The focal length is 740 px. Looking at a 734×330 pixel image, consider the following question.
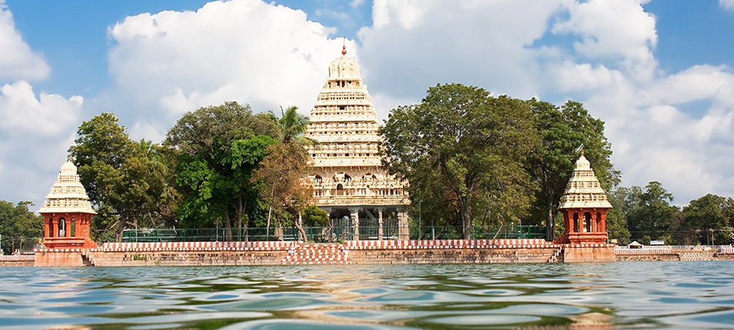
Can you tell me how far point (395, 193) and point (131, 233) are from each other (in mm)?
28518

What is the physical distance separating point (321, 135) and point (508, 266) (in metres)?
43.7

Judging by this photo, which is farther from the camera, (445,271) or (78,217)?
(78,217)

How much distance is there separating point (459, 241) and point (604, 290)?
26.2 m

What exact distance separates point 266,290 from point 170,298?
2029 millimetres

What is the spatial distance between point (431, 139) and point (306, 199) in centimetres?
835

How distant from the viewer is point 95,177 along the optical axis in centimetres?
4616

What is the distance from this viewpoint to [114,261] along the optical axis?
39.6m

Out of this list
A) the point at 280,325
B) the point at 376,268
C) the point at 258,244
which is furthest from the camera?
the point at 258,244

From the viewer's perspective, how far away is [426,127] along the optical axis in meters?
40.1

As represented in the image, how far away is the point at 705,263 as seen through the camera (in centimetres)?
3403

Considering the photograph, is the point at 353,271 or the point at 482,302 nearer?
the point at 482,302

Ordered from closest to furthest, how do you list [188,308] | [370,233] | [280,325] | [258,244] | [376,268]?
[280,325]
[188,308]
[376,268]
[258,244]
[370,233]

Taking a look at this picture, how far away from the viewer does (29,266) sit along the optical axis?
38938 mm

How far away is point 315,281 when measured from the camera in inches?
678

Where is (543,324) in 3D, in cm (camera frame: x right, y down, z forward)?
(185, 167, 775)

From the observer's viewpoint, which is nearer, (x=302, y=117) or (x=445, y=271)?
(x=445, y=271)

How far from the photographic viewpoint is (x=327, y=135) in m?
72.1

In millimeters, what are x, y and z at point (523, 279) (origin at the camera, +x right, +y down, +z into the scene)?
(3598, 2637, 17016)

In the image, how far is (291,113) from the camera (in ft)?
172

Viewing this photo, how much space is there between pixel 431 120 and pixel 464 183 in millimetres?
3922

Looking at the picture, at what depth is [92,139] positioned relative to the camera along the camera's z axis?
47.1 m

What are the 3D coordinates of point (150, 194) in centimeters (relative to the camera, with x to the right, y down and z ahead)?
(-1396, 192, 4788)
